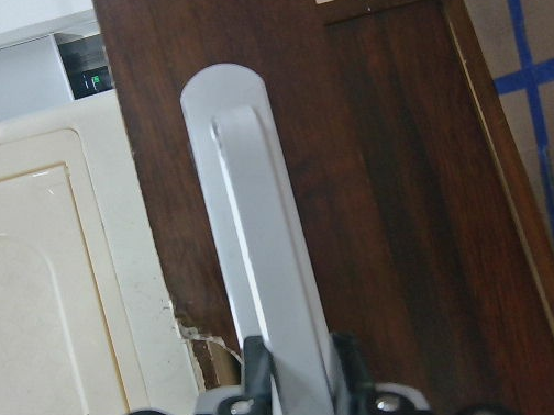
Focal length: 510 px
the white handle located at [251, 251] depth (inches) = 5.9
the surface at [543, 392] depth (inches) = 10.9
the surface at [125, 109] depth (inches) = 7.3
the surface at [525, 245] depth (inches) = 11.3
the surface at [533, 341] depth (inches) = 11.1
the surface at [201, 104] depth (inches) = 6.8
